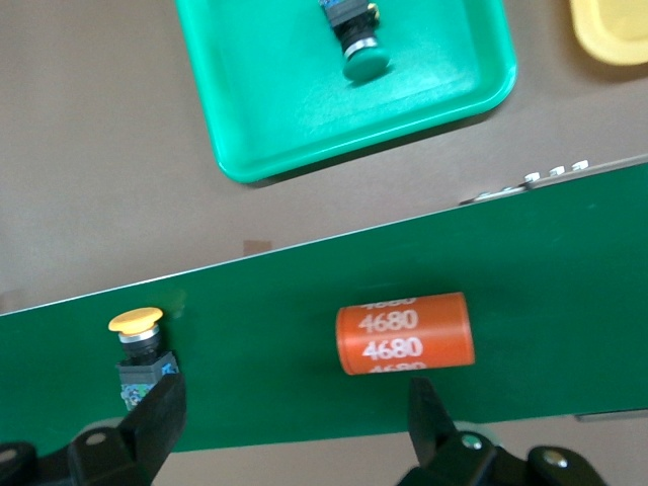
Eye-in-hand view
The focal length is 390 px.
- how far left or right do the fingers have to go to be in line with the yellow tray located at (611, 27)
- 0.221 m right
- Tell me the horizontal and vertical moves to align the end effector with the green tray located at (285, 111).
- 0.025 m left, then 0.157 m up
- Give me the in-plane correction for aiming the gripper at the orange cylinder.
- 0.064 m right, then 0.001 m up
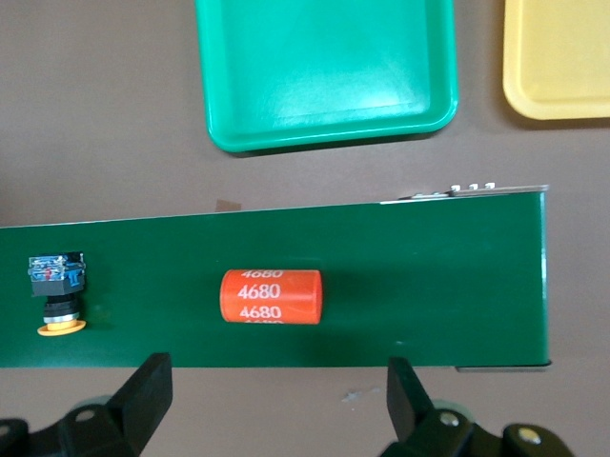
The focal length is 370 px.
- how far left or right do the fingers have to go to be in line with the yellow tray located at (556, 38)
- 0.252 m right
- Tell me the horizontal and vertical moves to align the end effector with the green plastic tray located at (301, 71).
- 0.007 m right, then 0.201 m up
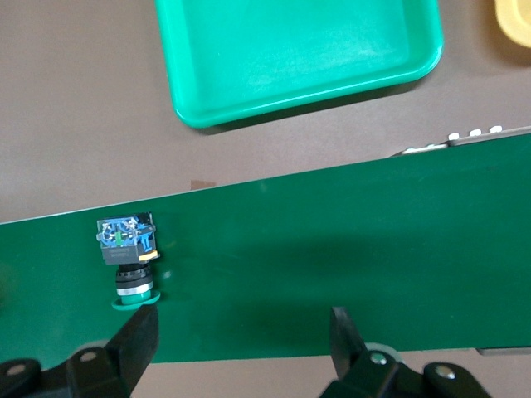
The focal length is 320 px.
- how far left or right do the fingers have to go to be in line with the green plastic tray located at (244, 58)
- 0.011 m left
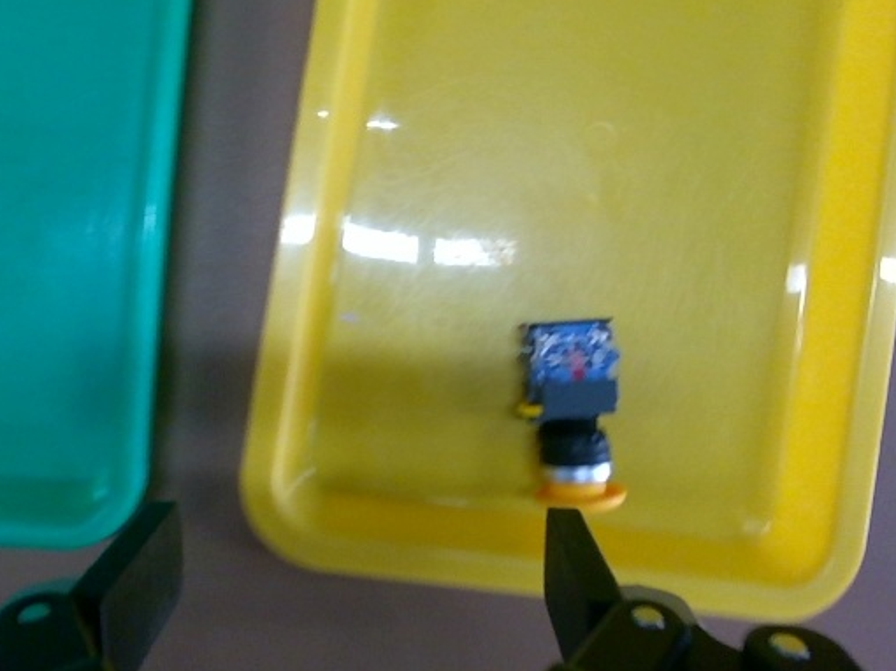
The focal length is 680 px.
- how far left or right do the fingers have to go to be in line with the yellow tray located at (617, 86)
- 0.105 m right
